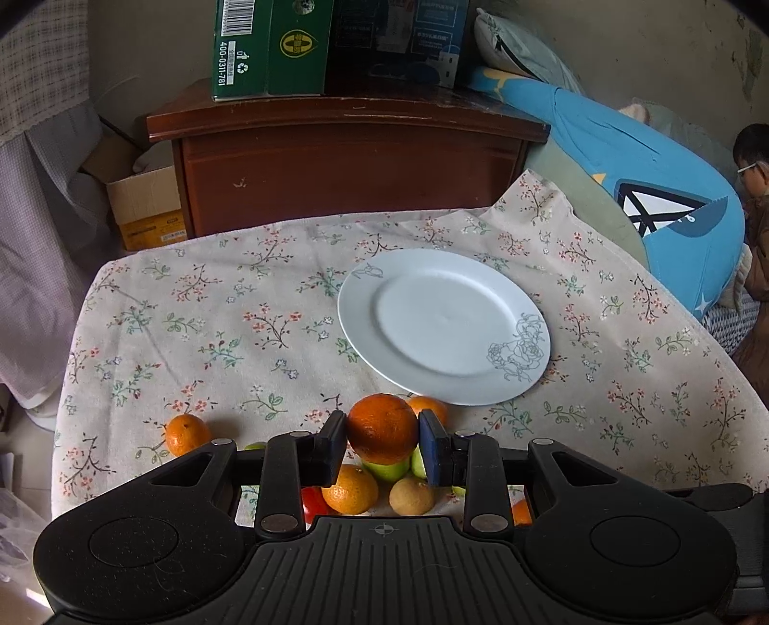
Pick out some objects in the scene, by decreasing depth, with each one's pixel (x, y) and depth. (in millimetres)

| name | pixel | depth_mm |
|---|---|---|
| dark blue box | [419, 41] | 447 |
| brown cardboard box | [147, 213] | 433 |
| light grey pillow | [504, 44] | 395 |
| brown wooden cabinet | [365, 144] | 370 |
| white plate | [450, 328] | 331 |
| green fruit | [418, 469] | 221 |
| green fruit | [392, 473] | 215 |
| brown round fruit | [411, 495] | 203 |
| red fruit | [314, 505] | 198 |

